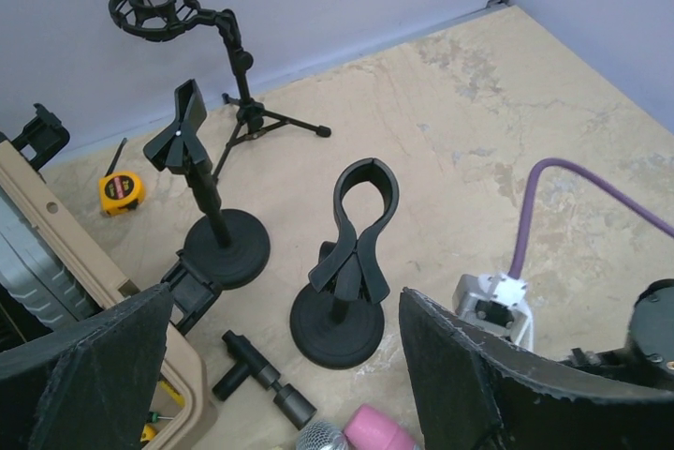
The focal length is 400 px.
Left or right: which lateral move takes the gripper away from the pink microphone?
Answer:
left
Which side of the frame should the black round-base stand at (335,327) be slid toward to align with the gripper?
Answer:
left
Will moving the gripper forward by 90 mm overshoot the black round-base stand at (335,327) at the fingertips? Reply YES or NO.
Answer:
NO
in the picture, is the black round-base stand at (335,327) down or up relative to the pink microphone?
Answer:
up
Would the fingertips stop short of being level with the pink microphone if the gripper moved 15 mm the way it points? Reply YES or NO.
Answer:
YES
